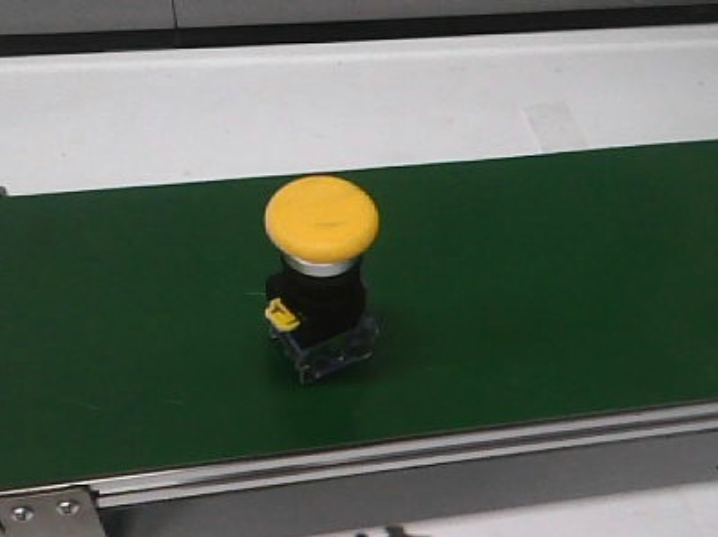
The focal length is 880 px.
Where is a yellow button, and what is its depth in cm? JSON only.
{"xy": [321, 217], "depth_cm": 29.8}
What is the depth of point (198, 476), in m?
0.326
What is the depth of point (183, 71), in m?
0.556
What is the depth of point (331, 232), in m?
0.295
